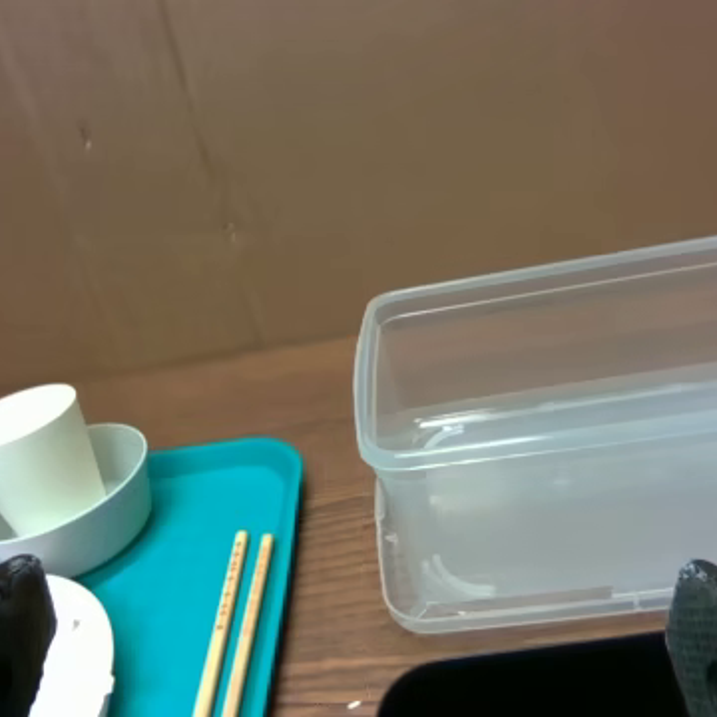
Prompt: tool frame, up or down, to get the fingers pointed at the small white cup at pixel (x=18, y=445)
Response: Down.

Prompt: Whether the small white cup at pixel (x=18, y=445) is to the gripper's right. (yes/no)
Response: No.

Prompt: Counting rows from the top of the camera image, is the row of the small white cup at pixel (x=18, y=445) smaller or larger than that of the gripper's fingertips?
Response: Smaller.

